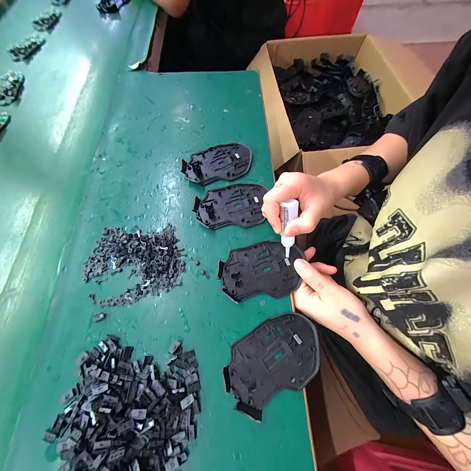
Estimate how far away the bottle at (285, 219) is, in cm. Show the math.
Opposite edges: (290, 199), (288, 258)
True size: about 7.5 cm
Apparent size = sqrt((290 - 288)^2 + (258 - 199)^2) = 59 px
Focal length: about 210 px
Distance = focal length * true size / apparent size = 210 * 7.5 / 59 = 26.7 cm
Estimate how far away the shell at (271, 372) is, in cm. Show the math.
Opposite edges: (227, 392), (314, 324)
True size: about 12.3 cm
Apparent size = sqrt((314 - 227)^2 + (392 - 324)^2) = 110 px
Distance = focal length * true size / apparent size = 210 * 12.3 / 110 = 23.5 cm
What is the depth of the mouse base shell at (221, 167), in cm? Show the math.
Opposite edges: (181, 170), (252, 158)
True size: about 11.8 cm
Apparent size = sqrt((252 - 181)^2 + (170 - 158)^2) = 72 px
Distance = focal length * true size / apparent size = 210 * 11.8 / 72 = 34.4 cm
